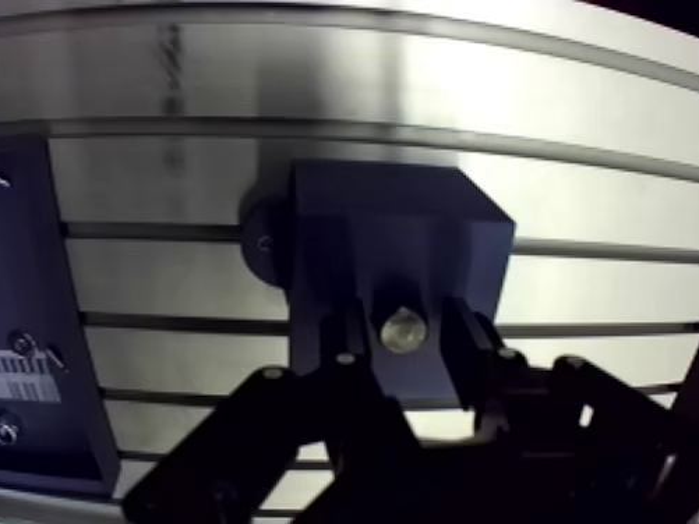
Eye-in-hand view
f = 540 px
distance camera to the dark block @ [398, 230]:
173 mm
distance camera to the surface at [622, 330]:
297 mm
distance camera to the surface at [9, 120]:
204 mm
